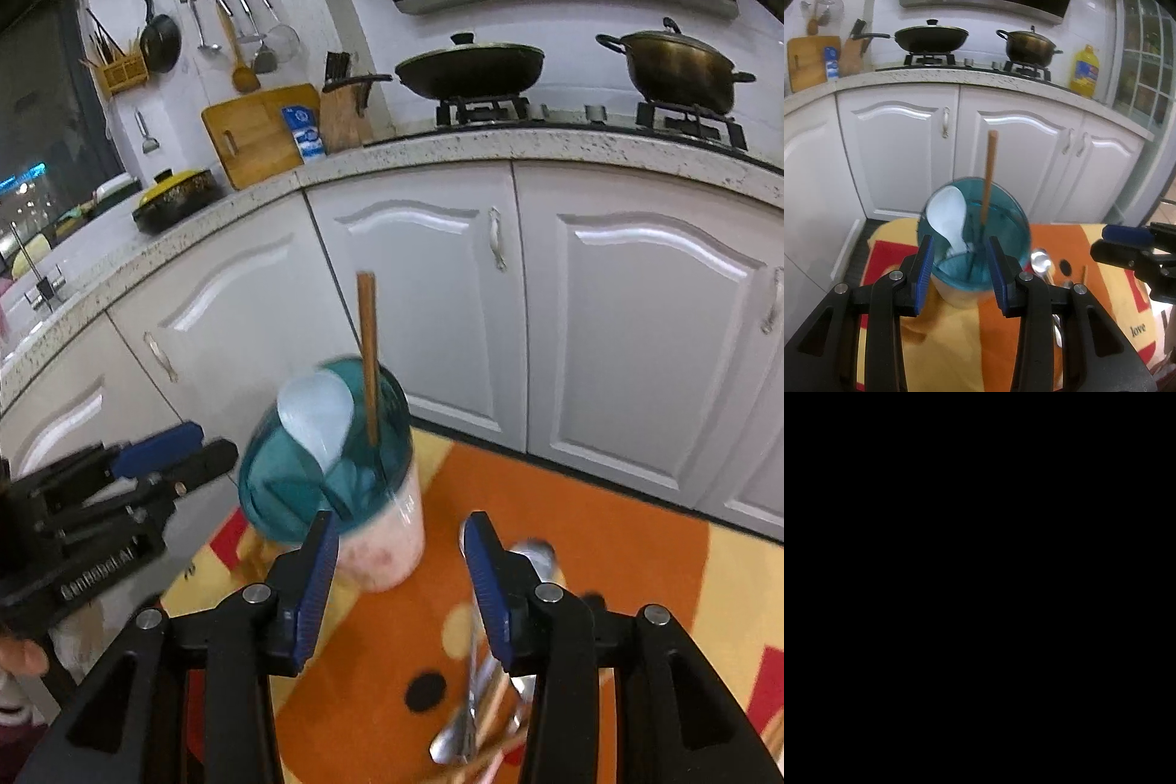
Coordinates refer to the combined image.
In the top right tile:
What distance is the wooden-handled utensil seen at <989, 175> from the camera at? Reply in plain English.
Roughly 209 mm from the viewpoint.

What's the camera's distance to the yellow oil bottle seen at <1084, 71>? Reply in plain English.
The depth is 765 mm.

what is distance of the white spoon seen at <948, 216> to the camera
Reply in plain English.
It's roughly 209 mm from the lens.

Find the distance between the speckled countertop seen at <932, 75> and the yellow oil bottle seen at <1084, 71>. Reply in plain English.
That's roughly 896 mm.

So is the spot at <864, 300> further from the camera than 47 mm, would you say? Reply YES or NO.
YES

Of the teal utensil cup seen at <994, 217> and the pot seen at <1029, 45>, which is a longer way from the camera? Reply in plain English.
The pot.

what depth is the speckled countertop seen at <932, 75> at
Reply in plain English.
The speckled countertop seen at <932, 75> sits about 444 mm away.

